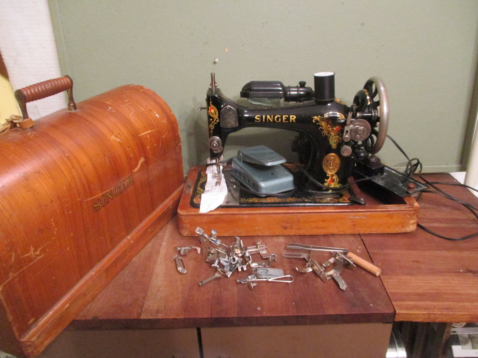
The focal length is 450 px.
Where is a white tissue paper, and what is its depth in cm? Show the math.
Location: (213, 191)
Edges: (210, 211), (215, 165)
Span in the image = √((215 − 210)² + (211 − 165)²) = 46 px
Real span ≈ 8.2 cm
Distance from the camera = focal length × real span / span in the image = 450 × 8.2 / 46 = 80.2 cm
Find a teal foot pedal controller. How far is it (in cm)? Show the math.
Location: (262, 170)
Edges: (233, 157), (293, 185)
Span in the image = √((293 − 233)² + (185 − 157)²) = 66 px
Real span ≈ 12.2 cm
Distance from the camera = focal length × real span / span in the image = 450 × 12.2 / 66 = 83.2 cm
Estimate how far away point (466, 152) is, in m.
0.970
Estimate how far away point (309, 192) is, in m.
0.806
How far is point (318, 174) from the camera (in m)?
0.799
